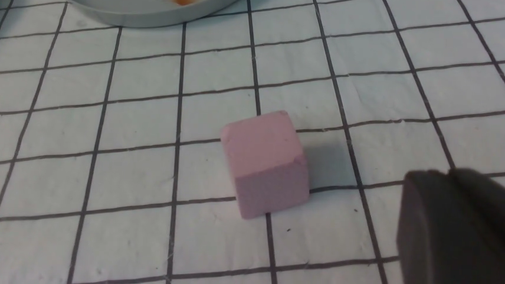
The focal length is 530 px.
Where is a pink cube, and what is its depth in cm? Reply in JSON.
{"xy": [262, 149], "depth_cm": 25.0}
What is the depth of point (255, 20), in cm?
38.5
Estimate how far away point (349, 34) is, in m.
0.361
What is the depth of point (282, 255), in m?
0.252
